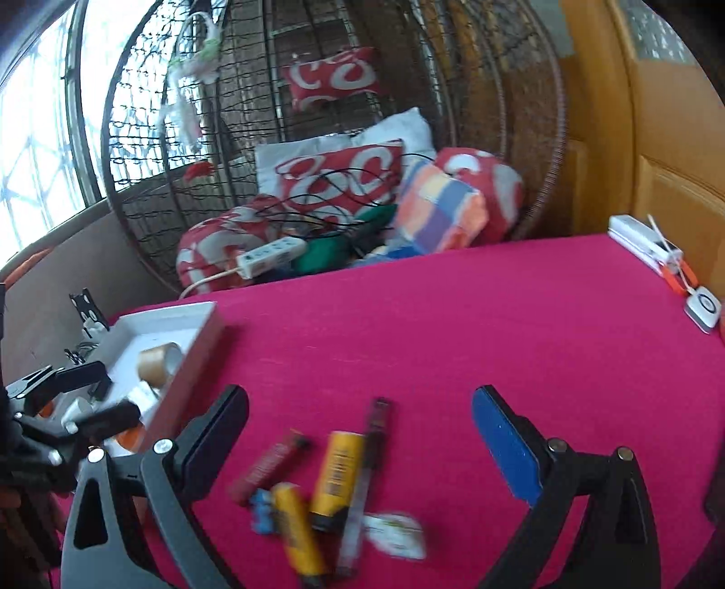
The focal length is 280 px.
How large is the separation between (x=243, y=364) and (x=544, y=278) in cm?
37.9

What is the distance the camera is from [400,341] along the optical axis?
0.274 m

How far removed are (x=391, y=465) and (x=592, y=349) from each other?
0.708 ft

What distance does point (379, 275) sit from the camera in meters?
0.383

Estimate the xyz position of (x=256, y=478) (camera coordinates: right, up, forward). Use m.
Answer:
(-0.078, -0.129, 0.168)

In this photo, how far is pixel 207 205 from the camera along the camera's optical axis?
0.680 m

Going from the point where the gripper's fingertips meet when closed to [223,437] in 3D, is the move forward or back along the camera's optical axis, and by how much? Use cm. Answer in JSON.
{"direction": "back", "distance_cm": 4.9}

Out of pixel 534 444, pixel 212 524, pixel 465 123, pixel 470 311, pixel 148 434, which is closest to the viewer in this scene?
pixel 534 444

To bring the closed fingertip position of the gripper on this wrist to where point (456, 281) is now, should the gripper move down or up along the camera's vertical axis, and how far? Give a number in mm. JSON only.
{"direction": "up", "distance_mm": 66}

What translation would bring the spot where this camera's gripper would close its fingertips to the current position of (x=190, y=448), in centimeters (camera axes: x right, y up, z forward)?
(-5.1, -0.6, -6.6)

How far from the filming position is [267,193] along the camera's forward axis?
748 millimetres

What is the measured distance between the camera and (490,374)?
0.713ft

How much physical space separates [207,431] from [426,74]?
0.981m

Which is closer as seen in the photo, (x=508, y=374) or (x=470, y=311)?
(x=508, y=374)

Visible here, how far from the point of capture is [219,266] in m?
0.471

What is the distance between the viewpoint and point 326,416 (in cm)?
22.0

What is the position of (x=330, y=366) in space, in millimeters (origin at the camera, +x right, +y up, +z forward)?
(-29, -59, 266)

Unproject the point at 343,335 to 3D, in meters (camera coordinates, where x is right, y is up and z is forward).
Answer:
(-0.018, -0.032, 0.299)

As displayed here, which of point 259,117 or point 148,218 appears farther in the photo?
point 259,117

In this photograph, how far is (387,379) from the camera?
0.789 ft

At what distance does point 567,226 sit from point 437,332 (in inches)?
20.64

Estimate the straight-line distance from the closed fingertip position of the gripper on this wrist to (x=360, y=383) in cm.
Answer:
11.9

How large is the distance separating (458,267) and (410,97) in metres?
0.728

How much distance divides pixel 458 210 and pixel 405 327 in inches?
8.42

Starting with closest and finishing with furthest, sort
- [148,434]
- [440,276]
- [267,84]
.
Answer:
1. [148,434]
2. [440,276]
3. [267,84]

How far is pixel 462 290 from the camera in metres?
0.316

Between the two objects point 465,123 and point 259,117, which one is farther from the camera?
point 259,117
